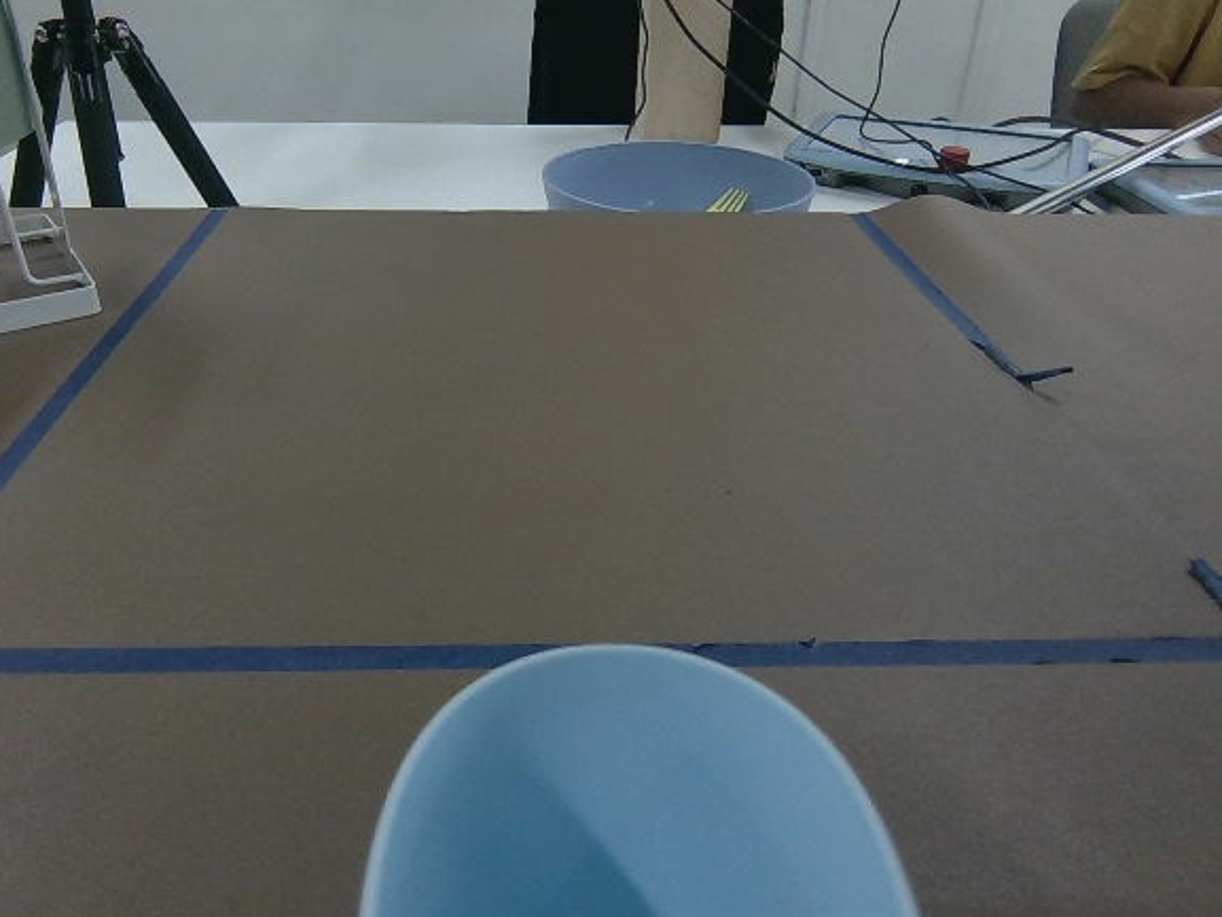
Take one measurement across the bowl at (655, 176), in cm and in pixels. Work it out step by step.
True size ≈ 19.7 cm
Opposite edges: (543, 175), (807, 175)
Apparent size = 807 - 543 = 264 px
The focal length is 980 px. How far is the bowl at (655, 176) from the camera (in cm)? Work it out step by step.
Distance from the camera = focal length × true size / apparent size = 980 × 19.7 / 264 = 73.1 cm
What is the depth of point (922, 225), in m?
0.600
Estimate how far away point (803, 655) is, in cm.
27.8
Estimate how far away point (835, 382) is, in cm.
42.3
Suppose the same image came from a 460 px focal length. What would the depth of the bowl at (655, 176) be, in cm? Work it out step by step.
Distance from the camera = focal length × true size / apparent size = 460 × 19.7 / 264 = 34.3 cm
